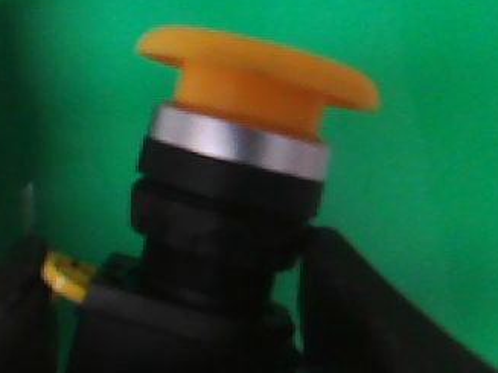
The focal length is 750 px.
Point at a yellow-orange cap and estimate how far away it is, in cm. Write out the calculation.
Location: (256, 82)
Edges: (146, 55), (360, 109)
Apparent size = sqrt((360 - 146)^2 + (109 - 55)^2) = 221 px
Real size: about 3.6 cm
Distance from the camera = focal length * real size / apparent size = 750 * 3.6 / 221 = 12.2 cm
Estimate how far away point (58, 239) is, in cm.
23.8
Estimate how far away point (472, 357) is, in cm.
8.2
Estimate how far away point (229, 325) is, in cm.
10.0
